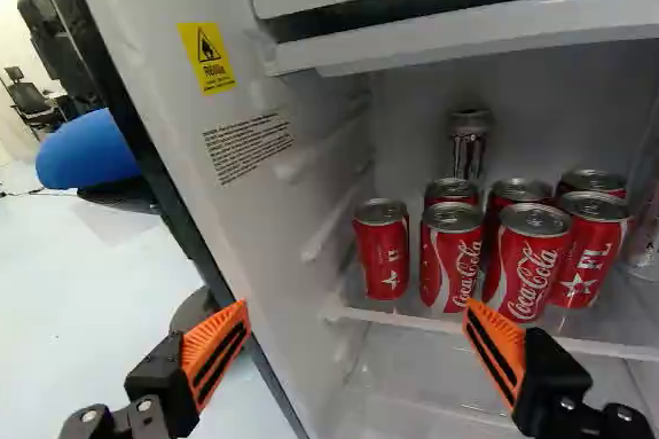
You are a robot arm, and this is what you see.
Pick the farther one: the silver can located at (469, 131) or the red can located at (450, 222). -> silver can
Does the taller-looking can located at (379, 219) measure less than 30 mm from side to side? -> No
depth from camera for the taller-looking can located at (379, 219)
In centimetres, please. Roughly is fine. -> 26
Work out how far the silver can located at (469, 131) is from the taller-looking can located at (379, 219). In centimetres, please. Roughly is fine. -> 19
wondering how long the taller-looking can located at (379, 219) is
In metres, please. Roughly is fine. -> 0.11
